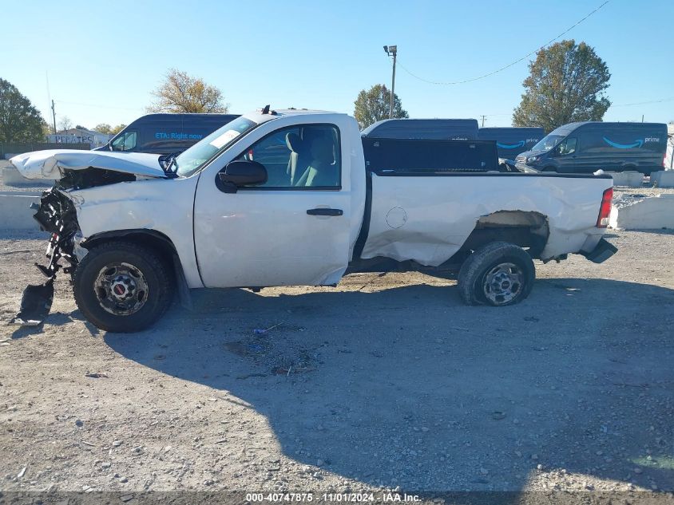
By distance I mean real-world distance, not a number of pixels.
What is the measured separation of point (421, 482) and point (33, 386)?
2965mm

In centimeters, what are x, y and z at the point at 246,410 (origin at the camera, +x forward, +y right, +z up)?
(391, -64, -111)

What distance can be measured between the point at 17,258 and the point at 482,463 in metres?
7.39

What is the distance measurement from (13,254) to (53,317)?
338 cm

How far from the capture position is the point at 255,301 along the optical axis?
6348mm

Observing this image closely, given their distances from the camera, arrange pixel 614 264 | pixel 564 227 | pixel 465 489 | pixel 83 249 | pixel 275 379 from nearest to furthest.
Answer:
pixel 465 489 < pixel 275 379 < pixel 83 249 < pixel 564 227 < pixel 614 264

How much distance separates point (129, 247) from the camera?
5.08m

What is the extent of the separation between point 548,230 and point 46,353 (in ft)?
17.3

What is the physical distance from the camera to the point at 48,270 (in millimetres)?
5490

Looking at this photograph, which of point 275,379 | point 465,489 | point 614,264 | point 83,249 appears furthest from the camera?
point 614,264

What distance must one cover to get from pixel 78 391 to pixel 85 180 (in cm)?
204

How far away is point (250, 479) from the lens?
3.14m

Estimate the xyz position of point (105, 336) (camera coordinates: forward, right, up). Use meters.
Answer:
(5.14, -2.14, -0.77)

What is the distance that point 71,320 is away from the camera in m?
5.54

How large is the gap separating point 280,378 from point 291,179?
194 cm

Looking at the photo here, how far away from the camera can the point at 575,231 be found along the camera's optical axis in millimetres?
6459

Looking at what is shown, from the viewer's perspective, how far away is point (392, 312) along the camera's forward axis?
6.04m

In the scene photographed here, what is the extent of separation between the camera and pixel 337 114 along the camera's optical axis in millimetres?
5547

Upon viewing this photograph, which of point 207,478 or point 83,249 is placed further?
point 83,249

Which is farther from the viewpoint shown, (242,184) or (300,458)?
(242,184)

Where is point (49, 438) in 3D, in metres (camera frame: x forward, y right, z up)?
(3.51, -1.81, -1.17)

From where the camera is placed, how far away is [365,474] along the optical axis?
3.21 m

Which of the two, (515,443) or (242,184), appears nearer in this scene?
(515,443)
